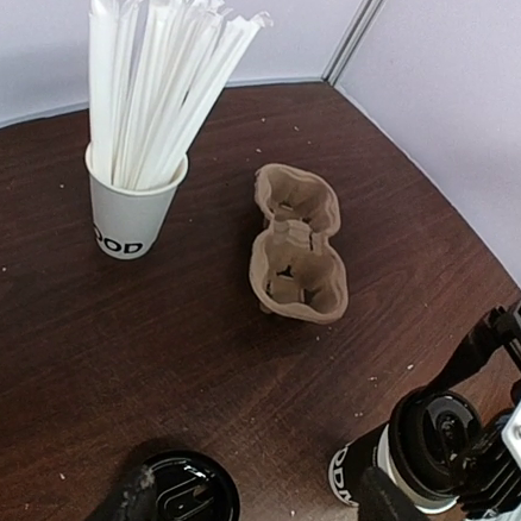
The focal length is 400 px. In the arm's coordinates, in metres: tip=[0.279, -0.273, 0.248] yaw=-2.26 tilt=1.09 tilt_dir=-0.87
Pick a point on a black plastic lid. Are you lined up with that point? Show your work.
Black plastic lid: at (198, 495)
Going straight down, the gripper lands at: (159, 514)
Offset right in the image: about 0.029 m
Offset up in the image: about 0.017 m
Image right, in the arm's axes = (cos(yaw), sin(yaw)) = (cos(-2.26), sin(-2.26)) = (-0.636, -0.772)
Image up, in the arm's axes = (-sin(yaw), cos(yaw)) = (0.772, -0.636)
Move = offset right * image right + offset up * image up = 0.029 * (-0.636, -0.772) + 0.017 * (0.772, -0.636) = (-0.005, -0.033) m
Goal = tip + move = (0.279, -0.273) + (-0.005, -0.033) = (0.274, -0.306) m
Length of the move = sqrt((-0.005)^2 + (-0.033)^2) = 0.033 m
Lined up (within 0.02 m)? 0.033 >= 0.02, so no
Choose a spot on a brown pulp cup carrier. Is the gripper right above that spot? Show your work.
Brown pulp cup carrier: at (297, 275)
Going straight down, the gripper lands at: (159, 514)
Offset right in the image: about 0.124 m
Offset up in the image: about 0.255 m
Image right, in the arm's axes = (cos(yaw), sin(yaw)) = (cos(-2.26), sin(-2.26)) = (-0.636, -0.772)
Image up, in the arm's axes = (-sin(yaw), cos(yaw)) = (0.772, -0.636)
Move = offset right * image right + offset up * image up = 0.124 * (-0.636, -0.772) + 0.255 * (0.772, -0.636) = (0.118, -0.258) m
Goal = tip + move = (0.279, -0.273) + (0.118, -0.258) = (0.397, -0.531) m
Length of the move = sqrt(0.118^2 + (-0.258)^2) = 0.284 m
Lined up (within 0.02 m)? 0.284 >= 0.02, so no
